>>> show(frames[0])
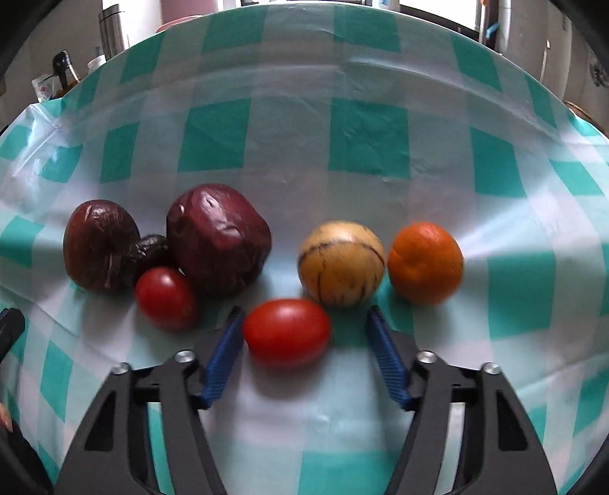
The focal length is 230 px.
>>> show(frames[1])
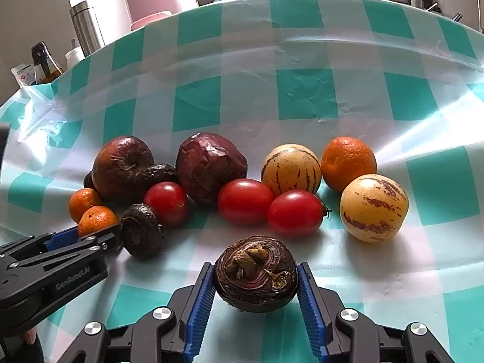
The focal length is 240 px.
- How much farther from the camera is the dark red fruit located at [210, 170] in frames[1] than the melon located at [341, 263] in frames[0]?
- 58 millimeters
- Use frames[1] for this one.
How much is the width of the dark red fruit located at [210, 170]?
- 52 millimeters
